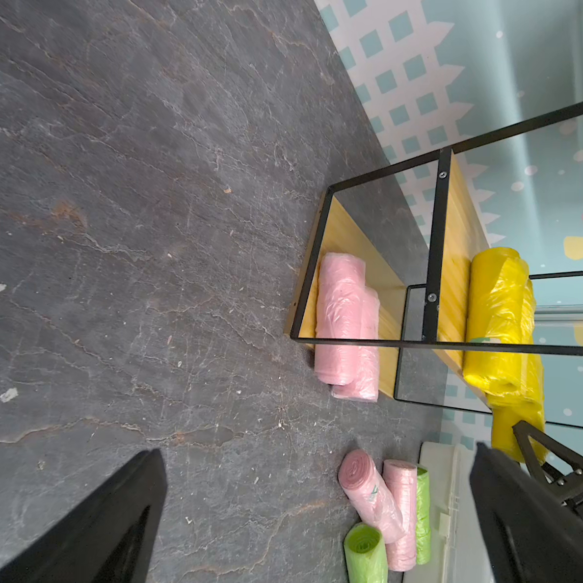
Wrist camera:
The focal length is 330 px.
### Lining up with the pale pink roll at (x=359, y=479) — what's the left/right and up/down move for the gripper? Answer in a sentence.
Getting the TCP in line with the pale pink roll at (x=359, y=479) takes 6.0 cm right and 31.0 cm down.

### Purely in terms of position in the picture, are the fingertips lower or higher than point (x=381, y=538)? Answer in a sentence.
In the picture, the fingertips appear higher than point (x=381, y=538).

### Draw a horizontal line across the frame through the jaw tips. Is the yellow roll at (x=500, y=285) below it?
No.

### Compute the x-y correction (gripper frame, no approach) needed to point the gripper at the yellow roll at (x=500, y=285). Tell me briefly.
You'd move 18.6 cm right and 5.9 cm down.

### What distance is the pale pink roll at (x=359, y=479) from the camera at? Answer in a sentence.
The photo places the pale pink roll at (x=359, y=479) at a depth of 42.2 cm.

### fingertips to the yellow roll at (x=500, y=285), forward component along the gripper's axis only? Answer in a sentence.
Depth-wise, along the approach, the yellow roll at (x=500, y=285) lies in front of the fingers by 22.9 cm.

